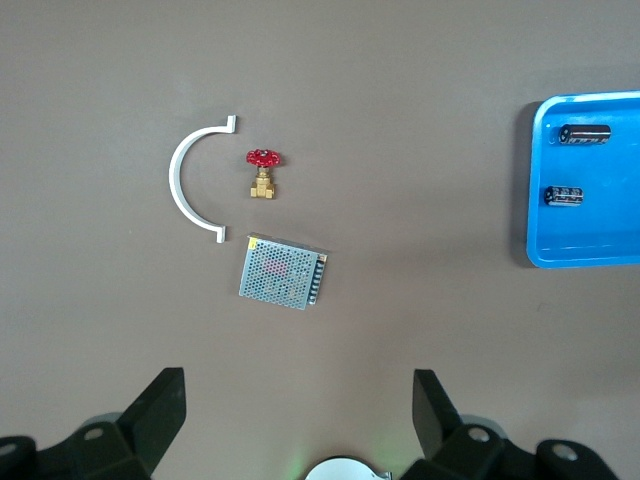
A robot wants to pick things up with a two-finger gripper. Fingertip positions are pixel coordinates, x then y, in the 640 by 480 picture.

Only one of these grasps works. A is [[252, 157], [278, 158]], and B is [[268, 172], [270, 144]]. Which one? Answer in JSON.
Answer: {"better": "B", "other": "too_narrow"}

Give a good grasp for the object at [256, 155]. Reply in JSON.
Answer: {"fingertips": [[264, 171], [266, 143]]}

